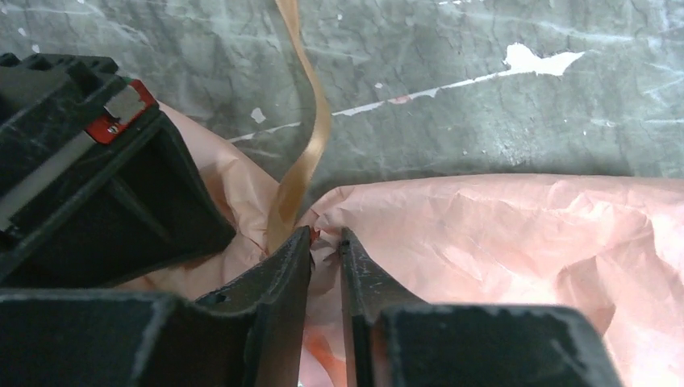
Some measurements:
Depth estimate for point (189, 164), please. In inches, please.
4.9 in

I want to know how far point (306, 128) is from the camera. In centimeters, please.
17.1 cm

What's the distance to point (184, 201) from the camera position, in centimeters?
13.6 cm

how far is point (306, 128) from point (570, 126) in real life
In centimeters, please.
12.4 cm

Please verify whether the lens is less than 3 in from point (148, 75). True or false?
False

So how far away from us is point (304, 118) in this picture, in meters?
0.171 m

